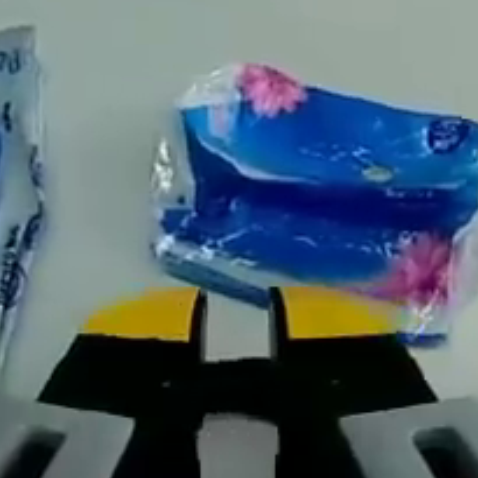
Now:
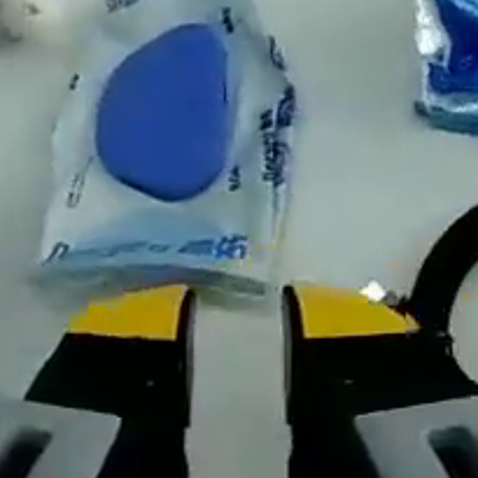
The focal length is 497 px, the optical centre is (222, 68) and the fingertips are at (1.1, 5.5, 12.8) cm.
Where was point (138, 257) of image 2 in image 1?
out of view
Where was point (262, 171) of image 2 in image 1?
out of view
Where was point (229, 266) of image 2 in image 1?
out of view
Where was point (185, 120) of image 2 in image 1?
out of view
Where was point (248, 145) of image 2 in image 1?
out of view
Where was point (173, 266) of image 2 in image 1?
out of view
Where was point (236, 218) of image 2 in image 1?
out of view
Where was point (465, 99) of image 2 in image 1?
[204, 250]
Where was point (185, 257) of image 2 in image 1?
out of view
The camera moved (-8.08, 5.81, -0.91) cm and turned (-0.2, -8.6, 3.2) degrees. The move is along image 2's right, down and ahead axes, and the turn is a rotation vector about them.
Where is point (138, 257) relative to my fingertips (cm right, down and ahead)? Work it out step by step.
Same point in image 1: out of view, so can't triangulate
Estimated depth ≈ 18.2 cm
Right of the camera ≈ -3.3 cm
Down from the camera ≈ 7.4 cm
From the fingertips = (right, down, depth) − fingertips = (-3.3, 7.4, 18.2) − (1.1, 5.5, 12.8) = (-4.4, 1.9, 5.4) cm
Is that point where the fingertips would close? no
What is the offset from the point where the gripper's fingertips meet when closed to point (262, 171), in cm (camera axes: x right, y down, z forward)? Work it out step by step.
Same point in image 1: out of view, so can't triangulate
Estimated depth ≈ 20.6 cm
Right of the camera = (x − centre x) × depth / focal length = (262 − 222) × 20.6 / 497 = 1.7 cm
Down from the camera = (y − centre y) × depth / focal length = (171 − 68) × 20.6 / 497 = 4.3 cm
From the fingertips = (right, down, depth) − fingertips = (1.7, 4.3, 20.6) − (1.1, 5.5, 12.8) = (0.6, -1.2, 7.8) cm
Is that point where the fingertips would close? no
